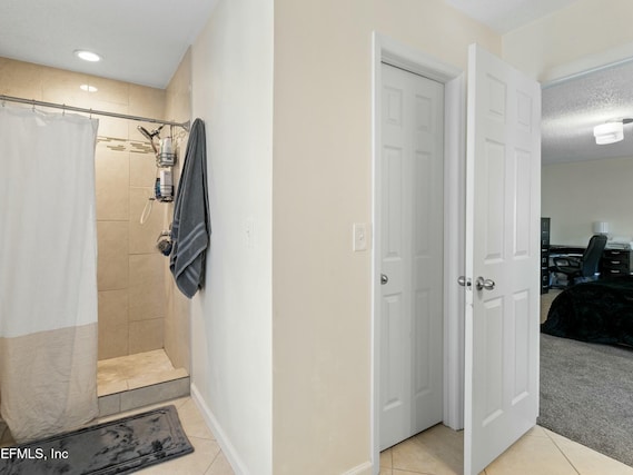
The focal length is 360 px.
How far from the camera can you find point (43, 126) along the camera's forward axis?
1992mm

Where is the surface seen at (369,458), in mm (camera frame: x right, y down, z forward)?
(250, 1045, 1709)

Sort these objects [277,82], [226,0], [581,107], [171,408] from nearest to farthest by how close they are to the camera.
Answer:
[277,82], [226,0], [171,408], [581,107]

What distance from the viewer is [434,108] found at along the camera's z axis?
6.80ft

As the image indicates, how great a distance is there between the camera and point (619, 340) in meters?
3.66

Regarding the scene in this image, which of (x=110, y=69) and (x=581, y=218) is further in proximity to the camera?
(x=581, y=218)

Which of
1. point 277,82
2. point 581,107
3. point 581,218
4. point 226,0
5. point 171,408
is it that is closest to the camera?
point 277,82

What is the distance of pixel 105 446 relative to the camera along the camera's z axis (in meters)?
1.91

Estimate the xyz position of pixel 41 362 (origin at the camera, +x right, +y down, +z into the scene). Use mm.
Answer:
(-1568, 711, 1990)

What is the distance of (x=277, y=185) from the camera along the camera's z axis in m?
1.39

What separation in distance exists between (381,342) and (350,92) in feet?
4.04

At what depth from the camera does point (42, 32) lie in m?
2.15

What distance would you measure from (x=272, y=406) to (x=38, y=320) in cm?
152

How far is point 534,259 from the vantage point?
2132mm

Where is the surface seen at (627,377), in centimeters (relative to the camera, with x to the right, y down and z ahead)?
(249, 112, 298)

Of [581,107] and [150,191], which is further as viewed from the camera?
[581,107]

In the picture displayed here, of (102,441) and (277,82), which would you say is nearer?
(277,82)

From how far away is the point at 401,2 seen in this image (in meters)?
1.77

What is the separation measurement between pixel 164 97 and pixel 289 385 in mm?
2749

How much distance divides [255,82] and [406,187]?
0.96 meters

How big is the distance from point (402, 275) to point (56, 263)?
198 cm

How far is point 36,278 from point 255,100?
5.35ft

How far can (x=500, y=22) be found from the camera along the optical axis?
216 cm
